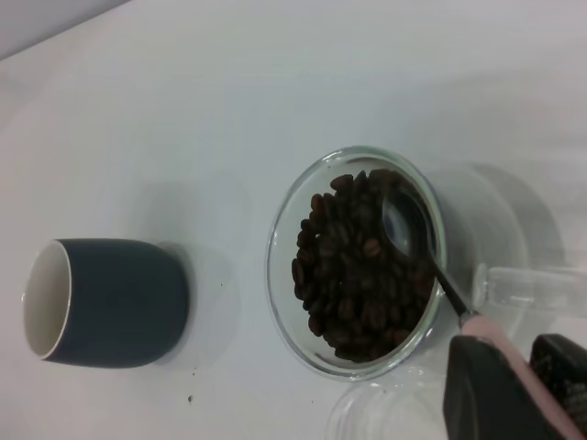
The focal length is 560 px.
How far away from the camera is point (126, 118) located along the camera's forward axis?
1.731 ft

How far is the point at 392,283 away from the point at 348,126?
0.462ft

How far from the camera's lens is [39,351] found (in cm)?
36.6

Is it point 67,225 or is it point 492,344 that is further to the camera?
point 67,225

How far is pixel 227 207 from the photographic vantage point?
15.62 inches

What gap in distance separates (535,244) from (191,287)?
251mm

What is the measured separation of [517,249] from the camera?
24.7cm

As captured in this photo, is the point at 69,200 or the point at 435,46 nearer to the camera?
the point at 435,46

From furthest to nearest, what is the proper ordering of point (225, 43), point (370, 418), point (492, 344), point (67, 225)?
1. point (67, 225)
2. point (225, 43)
3. point (370, 418)
4. point (492, 344)

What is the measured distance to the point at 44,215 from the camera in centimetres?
63.0

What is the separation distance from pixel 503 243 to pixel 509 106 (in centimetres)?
6.4

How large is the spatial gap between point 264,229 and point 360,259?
5.95 inches

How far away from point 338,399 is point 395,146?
0.140 m

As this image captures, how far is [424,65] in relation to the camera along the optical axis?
0.298 metres

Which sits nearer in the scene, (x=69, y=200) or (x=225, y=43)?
(x=225, y=43)

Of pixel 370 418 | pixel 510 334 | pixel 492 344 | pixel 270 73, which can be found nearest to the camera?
pixel 492 344

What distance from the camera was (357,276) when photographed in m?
0.222

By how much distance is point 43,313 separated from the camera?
0.389m

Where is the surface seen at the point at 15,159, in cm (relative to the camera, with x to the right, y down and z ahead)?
(-35.2, -8.4, 72.5)

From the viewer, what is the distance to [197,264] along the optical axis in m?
0.413

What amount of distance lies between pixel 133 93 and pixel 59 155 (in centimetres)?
15.6

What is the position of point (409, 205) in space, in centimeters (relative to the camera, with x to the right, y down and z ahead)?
(4.6, -0.7, 21.2)

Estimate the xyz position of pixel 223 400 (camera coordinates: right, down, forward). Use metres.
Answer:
(-0.043, 0.116, 0.370)
